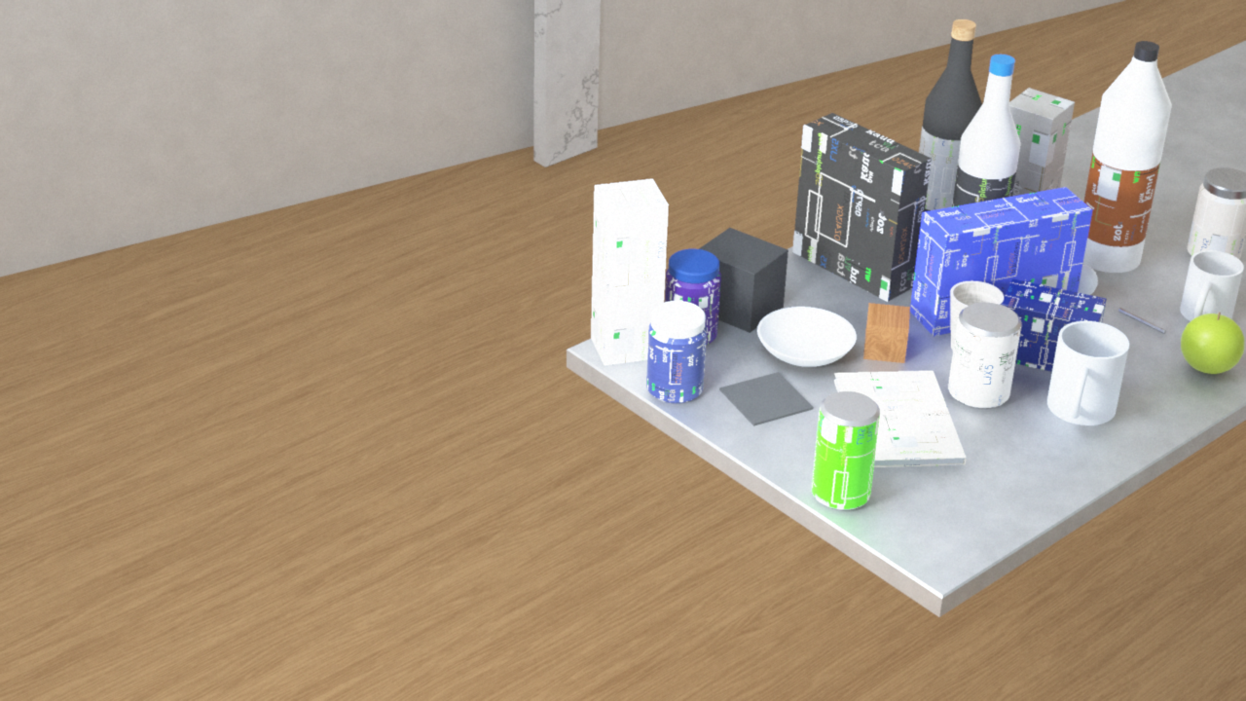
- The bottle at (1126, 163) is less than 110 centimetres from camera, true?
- no
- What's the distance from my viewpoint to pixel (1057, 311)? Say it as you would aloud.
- two hundred forty-two centimetres
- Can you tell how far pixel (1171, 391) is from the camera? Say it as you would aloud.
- two hundred forty-two centimetres
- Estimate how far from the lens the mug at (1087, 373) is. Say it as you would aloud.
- two hundred thirty-one centimetres
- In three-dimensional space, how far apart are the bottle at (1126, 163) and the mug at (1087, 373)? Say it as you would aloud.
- thirty-nine centimetres
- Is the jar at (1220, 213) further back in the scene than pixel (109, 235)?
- no
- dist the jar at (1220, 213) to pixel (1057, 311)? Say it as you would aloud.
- thirty-six centimetres
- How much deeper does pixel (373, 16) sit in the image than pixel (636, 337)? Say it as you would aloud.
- two hundred centimetres
